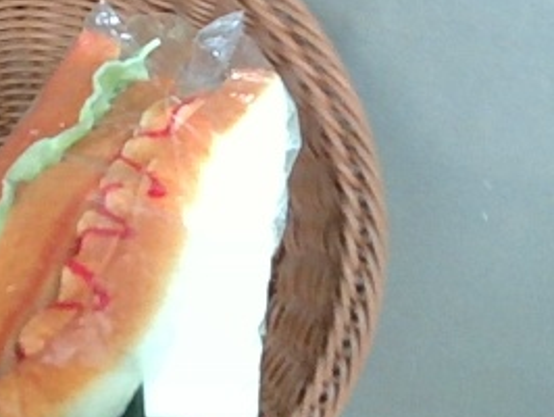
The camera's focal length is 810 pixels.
Prompt: Pick the nearer of the spot at [63, 292] and the spot at [550, 255].
Response: spot at [63, 292]

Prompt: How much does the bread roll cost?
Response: Can't tell from the photo.

Prompt: Nearer to camera: the spot at [126, 76], or the spot at [80, 315]?
Response: spot at [80, 315]

Prompt: Does the spot at [442, 303] appear closer to the camera than the soft sandwich at [103, 261] in this picture? (yes/no)
Response: no

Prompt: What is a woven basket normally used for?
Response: Holding or carrying things.

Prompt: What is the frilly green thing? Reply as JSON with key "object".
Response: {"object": "lettuce leaf"}

